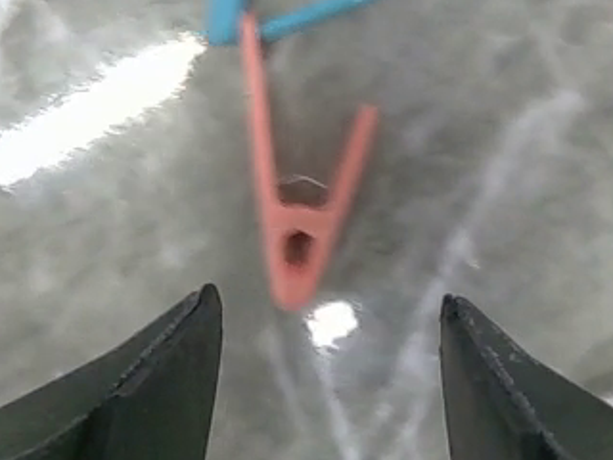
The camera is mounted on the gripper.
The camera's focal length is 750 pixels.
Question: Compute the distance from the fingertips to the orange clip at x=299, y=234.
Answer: ~6 centimetres

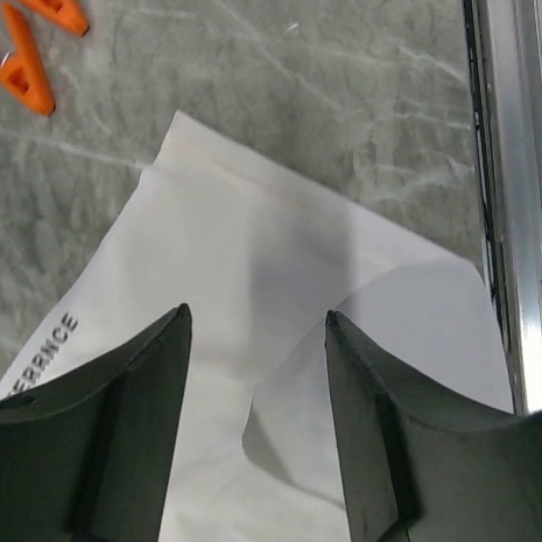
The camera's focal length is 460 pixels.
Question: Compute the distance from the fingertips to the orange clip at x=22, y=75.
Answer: ~19 centimetres

